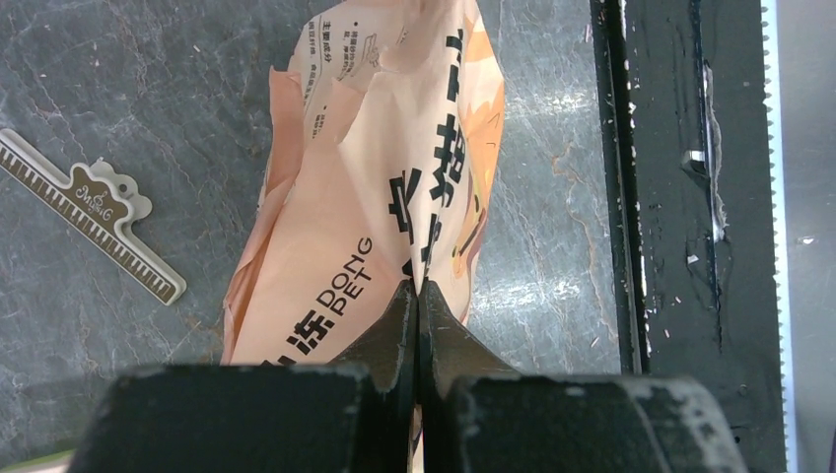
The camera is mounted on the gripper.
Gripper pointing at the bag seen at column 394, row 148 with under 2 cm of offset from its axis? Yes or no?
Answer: no
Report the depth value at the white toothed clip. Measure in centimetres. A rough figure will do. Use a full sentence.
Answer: The white toothed clip appears at a camera distance of 27 cm.
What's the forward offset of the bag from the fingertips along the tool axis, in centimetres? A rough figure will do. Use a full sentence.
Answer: The remaining forward travel before the fingers are even with the bag is 3 cm.
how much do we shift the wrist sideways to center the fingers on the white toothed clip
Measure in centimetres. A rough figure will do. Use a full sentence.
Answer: Relative to the jaws, the side-to-side position of the white toothed clip is 21 cm to the left.
